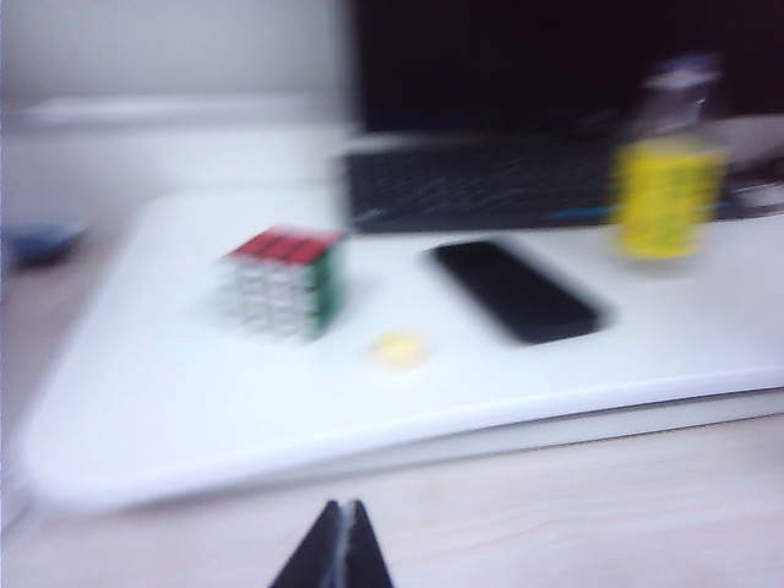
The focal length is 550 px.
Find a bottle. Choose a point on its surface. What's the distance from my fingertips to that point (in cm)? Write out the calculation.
Where the fingertips would meet: pixel (347, 518), depth ≈ 9.5 cm
Bottle: pixel (670, 164), depth ≈ 41.7 cm
Ahead = object depth - fingertip depth = 41.7 - 9.5 = 32.2 cm
Right of the fingertips ≈ 21.0 cm
Down from the fingertips ≈ -13.5 cm
Distance = √(ahead² + right² + down²) = √(32.2² + 21.0² + (-13.5)²) = 40.7 cm
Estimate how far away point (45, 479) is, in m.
0.278
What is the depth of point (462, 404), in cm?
32.8
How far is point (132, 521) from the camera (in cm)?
32.1
